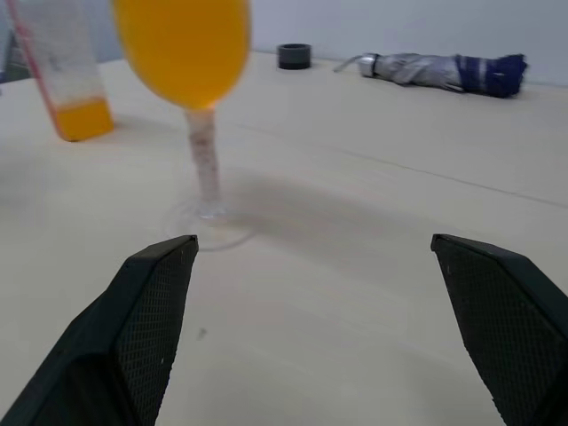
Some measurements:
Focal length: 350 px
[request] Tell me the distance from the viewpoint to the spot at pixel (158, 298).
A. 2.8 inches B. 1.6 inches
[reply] A
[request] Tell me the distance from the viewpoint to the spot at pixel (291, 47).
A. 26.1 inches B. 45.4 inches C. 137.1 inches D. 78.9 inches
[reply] A
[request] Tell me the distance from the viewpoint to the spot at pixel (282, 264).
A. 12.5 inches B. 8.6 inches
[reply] B
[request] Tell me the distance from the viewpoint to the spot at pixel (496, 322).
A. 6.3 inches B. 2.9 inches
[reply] B
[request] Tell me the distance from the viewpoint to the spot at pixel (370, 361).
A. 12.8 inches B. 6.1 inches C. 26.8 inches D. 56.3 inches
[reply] B
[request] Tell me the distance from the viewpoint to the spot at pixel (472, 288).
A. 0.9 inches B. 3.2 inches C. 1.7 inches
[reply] B
